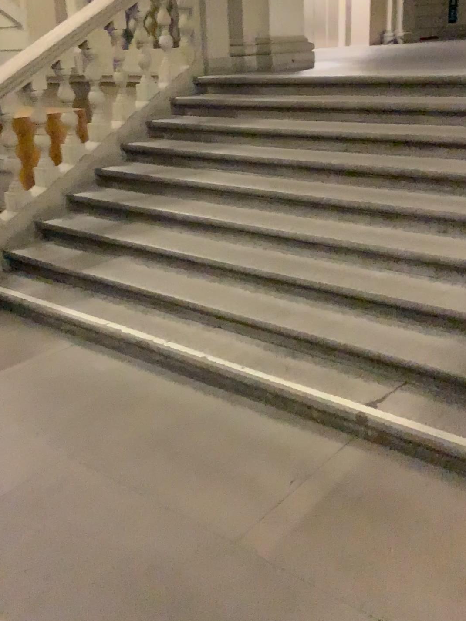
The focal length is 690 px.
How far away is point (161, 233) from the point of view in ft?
14.4

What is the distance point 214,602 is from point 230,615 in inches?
2.9

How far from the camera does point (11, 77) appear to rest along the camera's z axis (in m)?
4.77

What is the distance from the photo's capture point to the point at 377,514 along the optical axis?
2.52 meters

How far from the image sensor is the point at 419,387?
309 centimetres

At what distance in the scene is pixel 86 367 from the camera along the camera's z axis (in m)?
3.72

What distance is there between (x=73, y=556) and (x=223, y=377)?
4.23ft

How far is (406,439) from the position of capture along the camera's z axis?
9.41ft

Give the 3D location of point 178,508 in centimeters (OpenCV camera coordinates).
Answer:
(-20, 73, 259)

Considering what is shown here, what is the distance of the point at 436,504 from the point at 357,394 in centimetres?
67

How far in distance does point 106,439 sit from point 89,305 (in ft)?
4.19

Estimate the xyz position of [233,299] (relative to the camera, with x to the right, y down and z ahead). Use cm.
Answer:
(0, -6, 382)

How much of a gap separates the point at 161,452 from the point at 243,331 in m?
1.01

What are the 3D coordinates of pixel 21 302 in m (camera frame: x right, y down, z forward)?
(-1.35, -0.05, 4.41)

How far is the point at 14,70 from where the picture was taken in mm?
4783

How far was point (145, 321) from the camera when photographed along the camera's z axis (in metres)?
3.89

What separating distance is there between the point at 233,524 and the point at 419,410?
3.11 feet

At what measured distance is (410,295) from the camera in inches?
129
